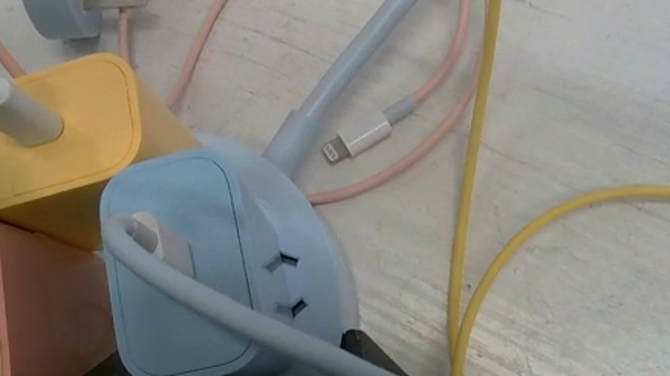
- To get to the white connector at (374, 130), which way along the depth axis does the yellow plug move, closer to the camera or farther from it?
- Farther
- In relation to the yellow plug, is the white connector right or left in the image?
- Right
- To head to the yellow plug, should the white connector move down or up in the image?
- Down
